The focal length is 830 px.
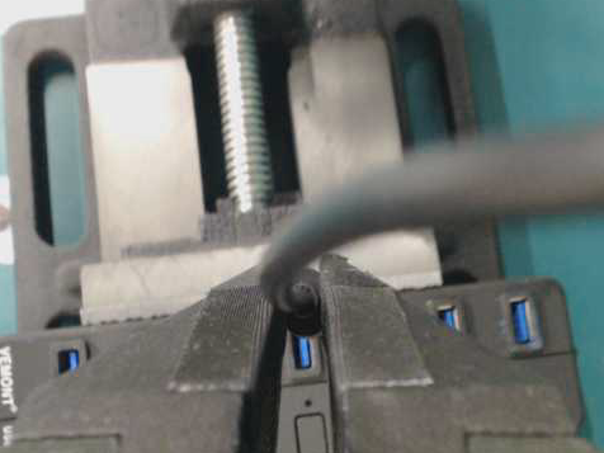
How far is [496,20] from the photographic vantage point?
0.306 metres

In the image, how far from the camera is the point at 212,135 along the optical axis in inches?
11.06

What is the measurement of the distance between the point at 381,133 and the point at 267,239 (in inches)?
2.25

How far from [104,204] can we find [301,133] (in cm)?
6.5

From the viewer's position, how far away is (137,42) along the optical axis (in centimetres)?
27.1

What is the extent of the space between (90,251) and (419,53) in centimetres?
13.7

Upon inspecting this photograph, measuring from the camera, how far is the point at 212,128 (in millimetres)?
282

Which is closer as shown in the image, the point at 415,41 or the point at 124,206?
the point at 124,206

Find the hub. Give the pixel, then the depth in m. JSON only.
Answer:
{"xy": [524, 330], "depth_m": 0.230}

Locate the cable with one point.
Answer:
(489, 174)

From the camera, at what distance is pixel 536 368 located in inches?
8.98

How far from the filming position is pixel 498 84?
30.1 cm

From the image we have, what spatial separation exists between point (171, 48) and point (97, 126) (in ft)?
0.116

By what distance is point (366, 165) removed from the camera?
263mm

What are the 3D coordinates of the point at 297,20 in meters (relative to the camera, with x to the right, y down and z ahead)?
(-0.001, -0.067, 0.272)

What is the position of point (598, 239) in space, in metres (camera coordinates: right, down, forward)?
(0.105, 0.004, 0.290)

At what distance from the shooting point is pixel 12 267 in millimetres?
281

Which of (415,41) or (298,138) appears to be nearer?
(298,138)
